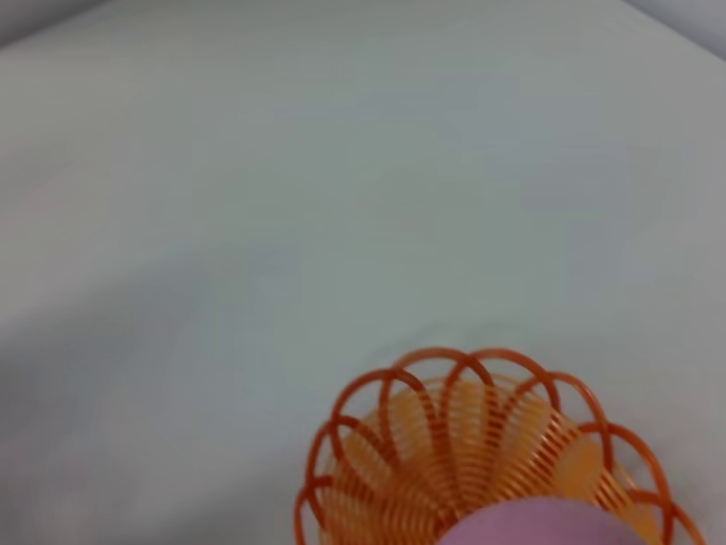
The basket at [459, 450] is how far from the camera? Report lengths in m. 0.301 m from the camera.
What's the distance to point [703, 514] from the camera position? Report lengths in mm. About 289 mm.
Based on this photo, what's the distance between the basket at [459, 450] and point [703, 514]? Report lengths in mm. That's roughly 92 mm.
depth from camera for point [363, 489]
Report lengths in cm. Roughly 29.3 cm from the viewpoint.
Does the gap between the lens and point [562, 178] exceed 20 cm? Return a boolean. true
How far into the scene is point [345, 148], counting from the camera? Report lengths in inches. Depth: 18.1 in.
